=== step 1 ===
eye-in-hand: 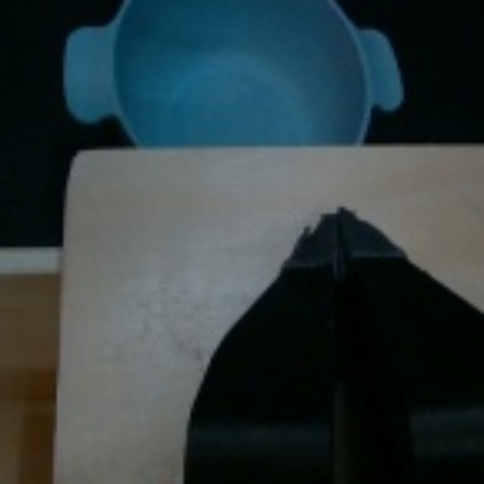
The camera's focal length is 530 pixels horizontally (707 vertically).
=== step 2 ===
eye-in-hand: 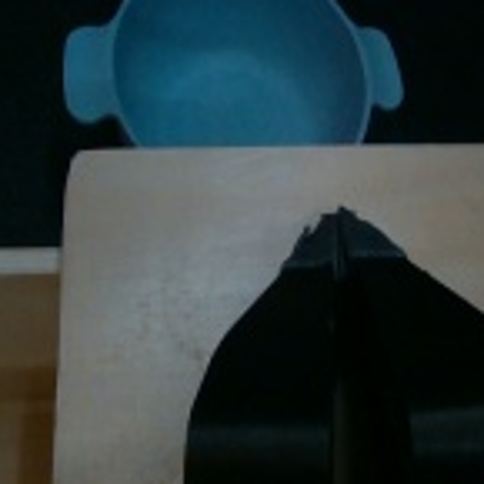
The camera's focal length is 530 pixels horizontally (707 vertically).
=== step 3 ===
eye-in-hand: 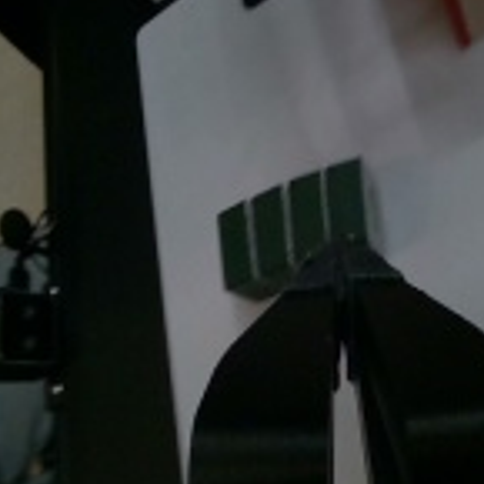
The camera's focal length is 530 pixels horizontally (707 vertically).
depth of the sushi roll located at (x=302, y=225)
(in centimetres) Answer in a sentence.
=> The scene depth at the sushi roll located at (x=302, y=225) is 29.3 centimetres.
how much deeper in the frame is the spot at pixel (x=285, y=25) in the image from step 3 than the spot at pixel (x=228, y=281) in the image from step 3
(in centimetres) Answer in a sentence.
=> Behind the spot at pixel (x=228, y=281) in the image from step 3, at a greater camera distance, sits the spot at pixel (x=285, y=25) in the image from step 3, by 7.1 centimetres.
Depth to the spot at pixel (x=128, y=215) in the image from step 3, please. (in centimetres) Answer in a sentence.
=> Along the camera's viewing axis, the spot at pixel (x=128, y=215) in the image from step 3 is 42.2 centimetres out.
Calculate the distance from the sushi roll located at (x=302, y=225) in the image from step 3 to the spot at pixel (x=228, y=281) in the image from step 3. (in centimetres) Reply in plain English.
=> Straight-line distance, the sushi roll located at (x=302, y=225) in the image from step 3 to the spot at pixel (x=228, y=281) in the image from step 3: 5.1 centimetres.
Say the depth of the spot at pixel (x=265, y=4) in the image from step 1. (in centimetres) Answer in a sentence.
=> The depth of the spot at pixel (x=265, y=4) in the image from step 1 is 34.6 centimetres.
